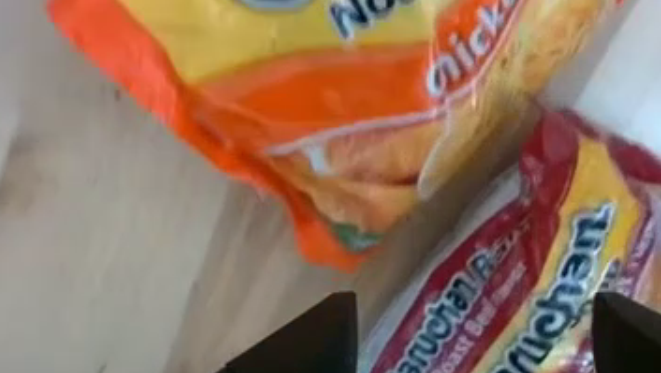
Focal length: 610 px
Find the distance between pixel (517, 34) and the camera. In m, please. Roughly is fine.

0.16 m.

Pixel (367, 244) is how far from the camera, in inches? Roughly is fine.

7 in.

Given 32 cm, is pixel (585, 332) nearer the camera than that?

Yes.

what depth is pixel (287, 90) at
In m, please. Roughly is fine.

0.14 m.

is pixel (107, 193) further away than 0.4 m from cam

No.

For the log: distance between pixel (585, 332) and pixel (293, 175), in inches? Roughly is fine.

4 in.

